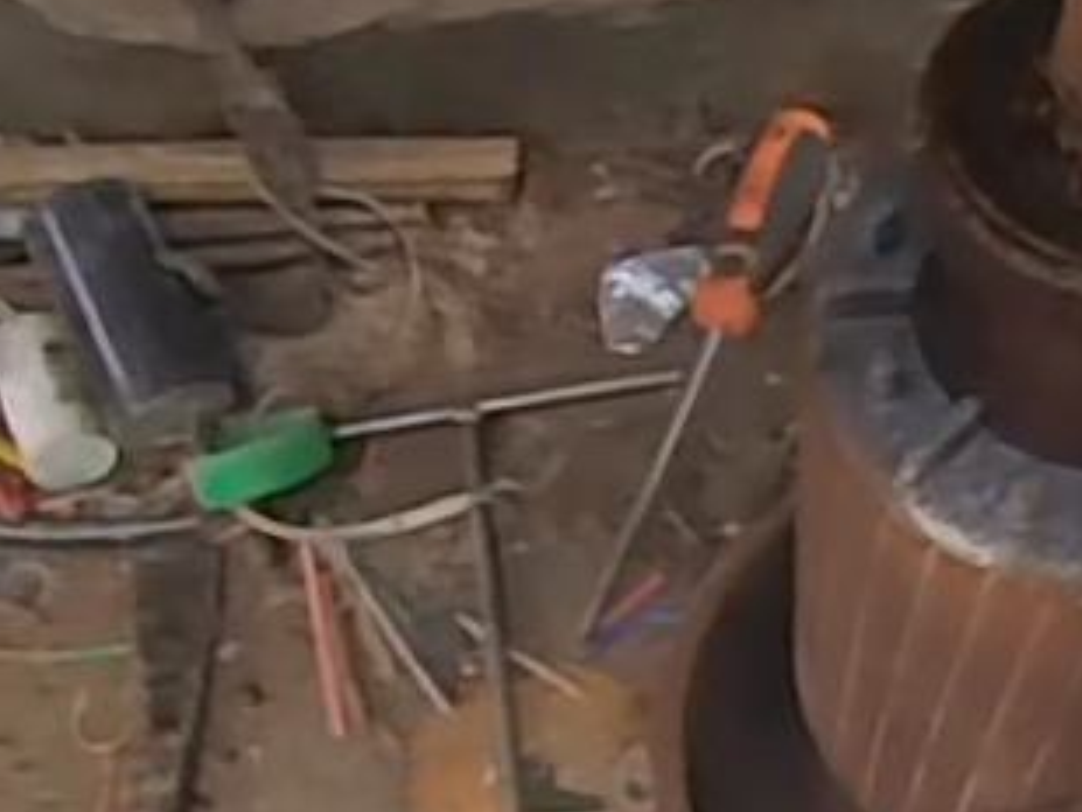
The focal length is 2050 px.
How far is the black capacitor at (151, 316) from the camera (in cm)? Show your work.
Opposite edges: (88, 181), (194, 445)
Physical size ≈ 11.5 cm
Size in the image = √((194 − 88)² + (445 − 181)²) = 284 px
Depth = focal length × physical size ÷ size in the image = 2050 × 11.5 ÷ 284 = 83.0 cm
